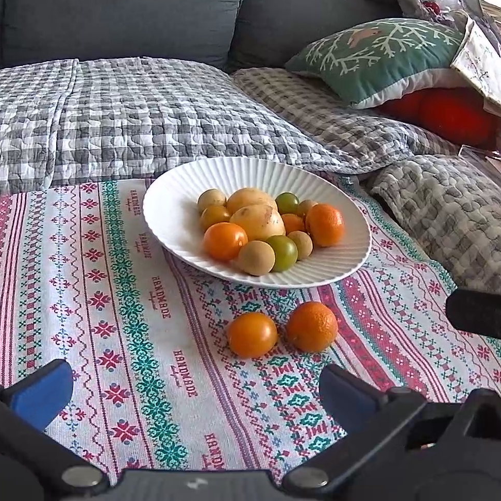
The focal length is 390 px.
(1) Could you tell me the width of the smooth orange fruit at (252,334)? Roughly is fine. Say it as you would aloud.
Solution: Thirty-six millimetres
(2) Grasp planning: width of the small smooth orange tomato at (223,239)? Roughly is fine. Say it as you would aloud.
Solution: Thirty-one millimetres
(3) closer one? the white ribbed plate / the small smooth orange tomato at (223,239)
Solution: The small smooth orange tomato
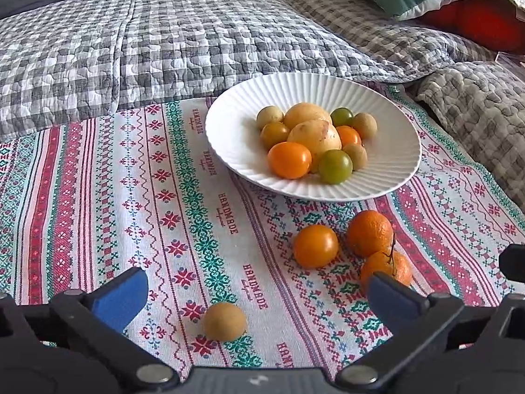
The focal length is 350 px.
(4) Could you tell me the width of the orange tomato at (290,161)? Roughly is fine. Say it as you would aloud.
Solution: Thirty-six millimetres
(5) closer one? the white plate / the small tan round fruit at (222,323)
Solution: The small tan round fruit
